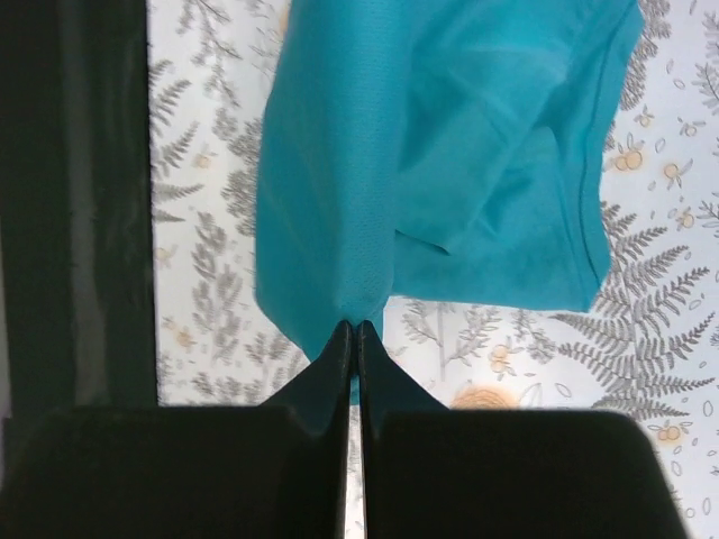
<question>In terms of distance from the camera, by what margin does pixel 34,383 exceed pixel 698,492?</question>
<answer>~4.5cm.</answer>
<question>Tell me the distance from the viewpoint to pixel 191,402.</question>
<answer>~32.4cm.</answer>
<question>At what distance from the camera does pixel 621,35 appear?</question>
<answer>~26.4cm.</answer>
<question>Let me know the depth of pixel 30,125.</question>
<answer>~32.0cm.</answer>
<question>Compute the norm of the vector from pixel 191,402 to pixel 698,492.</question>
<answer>~35.5cm.</answer>
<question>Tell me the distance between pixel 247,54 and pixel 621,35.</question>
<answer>~23.8cm.</answer>
